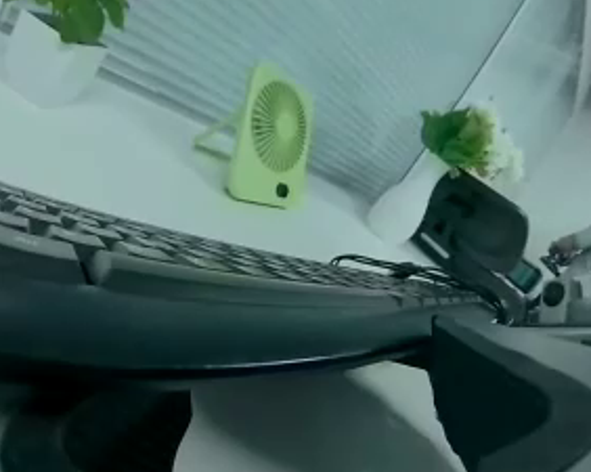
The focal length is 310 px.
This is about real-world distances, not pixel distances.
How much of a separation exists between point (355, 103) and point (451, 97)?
40.2 centimetres

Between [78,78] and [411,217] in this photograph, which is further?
[411,217]

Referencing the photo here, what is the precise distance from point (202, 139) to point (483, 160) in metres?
0.460

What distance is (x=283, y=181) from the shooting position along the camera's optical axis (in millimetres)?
384

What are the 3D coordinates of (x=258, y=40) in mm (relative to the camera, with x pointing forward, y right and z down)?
(455, -63, -320)

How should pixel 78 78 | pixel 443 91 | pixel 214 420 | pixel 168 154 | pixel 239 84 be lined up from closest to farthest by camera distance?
1. pixel 214 420
2. pixel 78 78
3. pixel 168 154
4. pixel 239 84
5. pixel 443 91

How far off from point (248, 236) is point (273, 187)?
98 mm

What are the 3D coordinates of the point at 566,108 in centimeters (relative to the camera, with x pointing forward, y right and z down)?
(162.2, 185.8, -77.6)

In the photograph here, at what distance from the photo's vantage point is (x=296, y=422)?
16.4 cm

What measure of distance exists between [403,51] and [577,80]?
1.826m

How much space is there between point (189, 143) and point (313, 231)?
7.62 inches

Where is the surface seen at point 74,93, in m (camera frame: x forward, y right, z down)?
(0.237, -0.207, -0.123)

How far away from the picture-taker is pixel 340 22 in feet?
1.639

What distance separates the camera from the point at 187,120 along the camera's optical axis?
43.6 cm

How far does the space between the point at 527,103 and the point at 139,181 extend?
161.0 cm

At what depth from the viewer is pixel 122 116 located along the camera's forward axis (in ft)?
1.004

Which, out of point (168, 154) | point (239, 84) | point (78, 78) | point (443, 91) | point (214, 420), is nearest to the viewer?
point (214, 420)

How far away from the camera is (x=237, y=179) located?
0.321 metres

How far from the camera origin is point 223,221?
0.282 m

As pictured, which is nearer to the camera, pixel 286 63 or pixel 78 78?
pixel 78 78

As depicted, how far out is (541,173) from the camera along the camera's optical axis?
2.051 metres

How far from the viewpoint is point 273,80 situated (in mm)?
334

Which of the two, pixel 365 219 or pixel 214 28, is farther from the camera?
pixel 365 219
